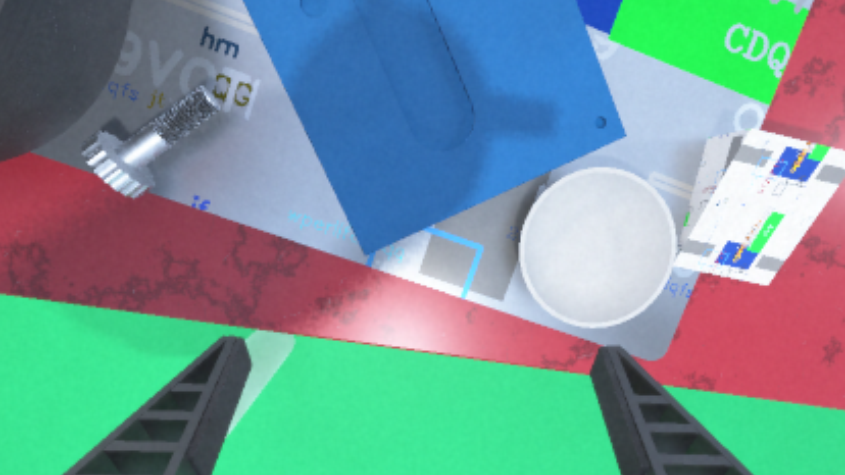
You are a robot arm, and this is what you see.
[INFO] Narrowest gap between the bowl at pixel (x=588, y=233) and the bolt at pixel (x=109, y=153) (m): 0.187
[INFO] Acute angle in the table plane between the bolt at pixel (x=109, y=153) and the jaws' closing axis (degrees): 37
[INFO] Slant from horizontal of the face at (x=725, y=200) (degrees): 24
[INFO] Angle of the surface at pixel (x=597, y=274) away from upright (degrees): 89
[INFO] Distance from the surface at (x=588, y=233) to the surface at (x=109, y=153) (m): 0.282
